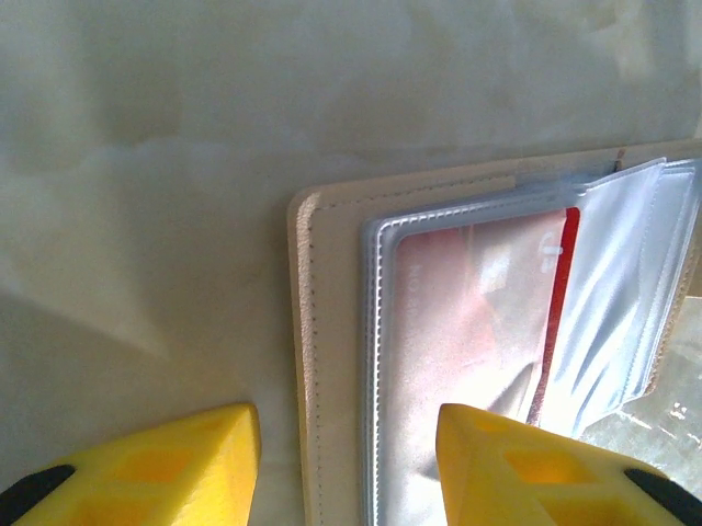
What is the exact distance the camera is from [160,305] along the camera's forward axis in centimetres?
7.4

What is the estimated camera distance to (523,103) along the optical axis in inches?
3.94

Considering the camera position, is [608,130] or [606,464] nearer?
[606,464]

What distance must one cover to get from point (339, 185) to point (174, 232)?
3.1 centimetres

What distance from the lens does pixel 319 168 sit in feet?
0.262

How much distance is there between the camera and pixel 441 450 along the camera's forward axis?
0.297ft

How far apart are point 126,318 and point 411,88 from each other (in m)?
0.067

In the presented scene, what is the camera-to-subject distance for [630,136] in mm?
126

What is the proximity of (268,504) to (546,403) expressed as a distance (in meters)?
0.085

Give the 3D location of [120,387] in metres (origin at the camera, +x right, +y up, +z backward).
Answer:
(-0.039, -0.021, -0.075)

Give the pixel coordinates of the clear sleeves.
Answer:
(614, 285)

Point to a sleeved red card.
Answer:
(483, 319)

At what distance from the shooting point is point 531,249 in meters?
0.097

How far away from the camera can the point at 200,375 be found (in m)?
0.082

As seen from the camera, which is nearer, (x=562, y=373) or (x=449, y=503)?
(x=449, y=503)

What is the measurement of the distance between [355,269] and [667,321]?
15.2cm

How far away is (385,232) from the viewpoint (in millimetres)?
80

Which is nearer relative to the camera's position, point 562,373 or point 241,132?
point 241,132

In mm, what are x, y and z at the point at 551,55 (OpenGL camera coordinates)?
(48, 49, -100)
